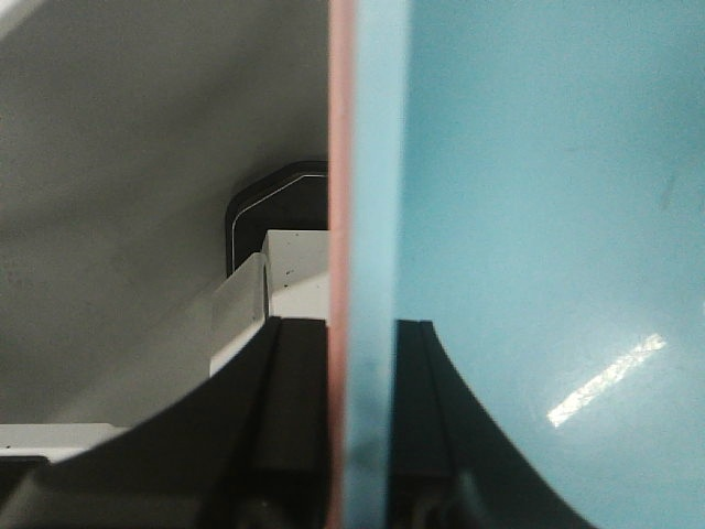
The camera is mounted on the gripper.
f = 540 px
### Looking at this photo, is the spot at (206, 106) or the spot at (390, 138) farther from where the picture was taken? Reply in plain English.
When the spot at (206, 106) and the spot at (390, 138) are compared by camera distance, the farther is the spot at (206, 106).

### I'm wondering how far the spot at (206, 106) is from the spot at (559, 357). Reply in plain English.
Straight-line distance, the spot at (559, 357) to the spot at (206, 106): 32.4 inches.

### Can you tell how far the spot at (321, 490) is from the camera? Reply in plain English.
The distance from the camera to the spot at (321, 490) is 3.1 inches.

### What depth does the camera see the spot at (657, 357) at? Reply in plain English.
The image puts the spot at (657, 357) at a depth of 7.7 inches.

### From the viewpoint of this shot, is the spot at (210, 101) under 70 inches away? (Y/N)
Y

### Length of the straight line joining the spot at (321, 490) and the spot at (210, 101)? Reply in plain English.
The distance of the spot at (321, 490) from the spot at (210, 101) is about 35.6 inches.

